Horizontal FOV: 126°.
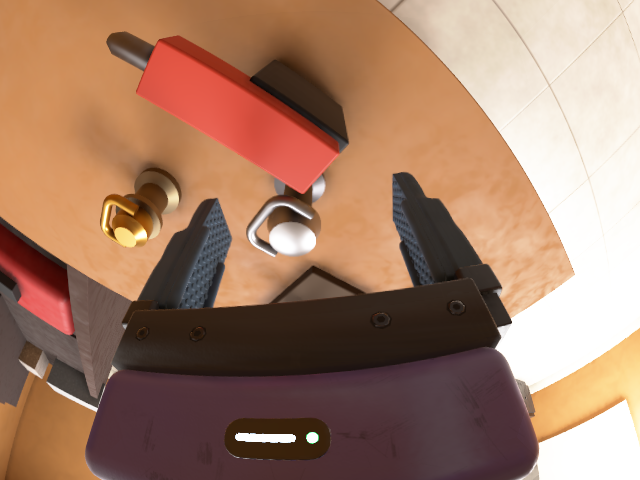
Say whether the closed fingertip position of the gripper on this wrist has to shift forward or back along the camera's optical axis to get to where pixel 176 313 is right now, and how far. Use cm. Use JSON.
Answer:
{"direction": "back", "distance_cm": 8.3}

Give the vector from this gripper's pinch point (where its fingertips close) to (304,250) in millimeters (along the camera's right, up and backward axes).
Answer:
(-5, -25, -65)

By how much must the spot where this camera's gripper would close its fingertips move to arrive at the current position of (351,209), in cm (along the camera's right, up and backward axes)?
(4.0, 1.4, -14.6)

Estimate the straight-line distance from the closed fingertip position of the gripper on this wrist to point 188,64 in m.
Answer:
0.099

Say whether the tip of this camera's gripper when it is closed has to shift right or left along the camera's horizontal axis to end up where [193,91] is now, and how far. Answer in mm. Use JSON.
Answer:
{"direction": "left", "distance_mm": 59}

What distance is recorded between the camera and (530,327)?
6.356ft

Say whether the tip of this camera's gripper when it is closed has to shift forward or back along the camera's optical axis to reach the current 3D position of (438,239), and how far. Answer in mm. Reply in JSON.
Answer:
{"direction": "back", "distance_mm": 57}

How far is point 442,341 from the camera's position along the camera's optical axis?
54mm

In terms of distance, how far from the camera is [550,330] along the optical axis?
202.4cm

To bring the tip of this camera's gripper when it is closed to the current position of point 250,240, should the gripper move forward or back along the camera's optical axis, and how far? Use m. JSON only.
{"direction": "forward", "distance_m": 0.064}

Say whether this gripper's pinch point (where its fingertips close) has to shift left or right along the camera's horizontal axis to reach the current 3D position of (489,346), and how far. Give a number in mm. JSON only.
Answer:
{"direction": "right", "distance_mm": 44}

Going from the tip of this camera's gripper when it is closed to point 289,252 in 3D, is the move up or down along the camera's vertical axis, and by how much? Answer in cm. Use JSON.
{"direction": "down", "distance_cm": 2.7}

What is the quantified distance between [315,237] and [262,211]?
4.4cm

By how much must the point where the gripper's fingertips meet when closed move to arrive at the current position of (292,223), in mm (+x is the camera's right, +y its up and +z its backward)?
(-12, -6, -50)

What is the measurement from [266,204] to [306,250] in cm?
4.7

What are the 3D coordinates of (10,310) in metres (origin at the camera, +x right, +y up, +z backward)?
(-1.574, -0.359, -0.843)

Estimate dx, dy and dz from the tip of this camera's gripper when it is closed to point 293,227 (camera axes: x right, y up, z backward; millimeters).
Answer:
(-11, -9, -51)

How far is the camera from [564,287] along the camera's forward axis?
1581 mm

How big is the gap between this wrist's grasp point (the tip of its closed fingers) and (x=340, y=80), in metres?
0.128

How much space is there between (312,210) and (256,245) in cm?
5.4
